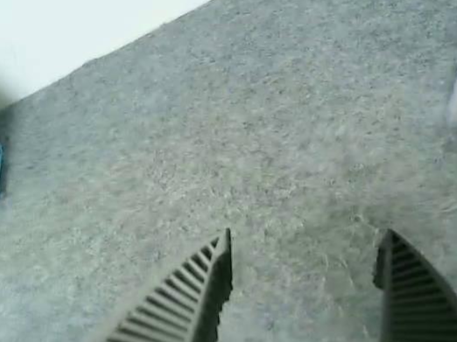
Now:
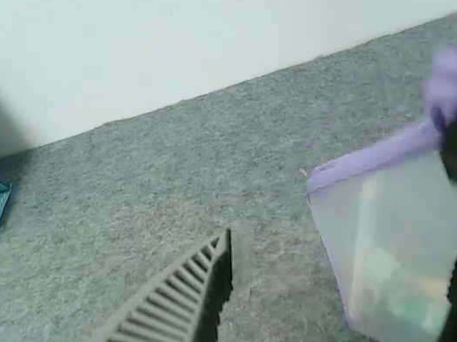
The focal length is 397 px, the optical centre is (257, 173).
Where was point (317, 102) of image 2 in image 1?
[313, 6]
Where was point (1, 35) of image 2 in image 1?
out of view
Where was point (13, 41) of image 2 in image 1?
out of view
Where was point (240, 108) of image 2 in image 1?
[228, 25]
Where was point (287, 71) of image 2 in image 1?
out of view
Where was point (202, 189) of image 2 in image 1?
[200, 126]
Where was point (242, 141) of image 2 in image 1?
[236, 65]
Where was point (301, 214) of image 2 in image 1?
[310, 142]
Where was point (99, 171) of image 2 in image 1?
[87, 120]
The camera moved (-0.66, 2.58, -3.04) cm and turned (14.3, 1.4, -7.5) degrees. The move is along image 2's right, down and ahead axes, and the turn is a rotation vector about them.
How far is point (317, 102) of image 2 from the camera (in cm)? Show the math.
Same point in image 1: (313, 6)
Lens distortion: small
Without the rotation = (313, 6) rotated by (-14.3, -1.4, 7.5) degrees = (313, 121)
Parallax in y = 121 − 102 = 19 px
Pixels from centre = 121 − 173 = -52 px
Depth = (focal length × move down − pixels from centre × move ahead) / parallax = (397 × 2.58 − (-52) × (-3.04)) / 19 = (1024.26 − 158.08) / 19 = 866.18 / 19 = 45.6 cm
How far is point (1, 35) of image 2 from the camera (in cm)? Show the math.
Same point in image 1: out of view, so can't triangulate
Depth by eye ≈ 43.6 cm
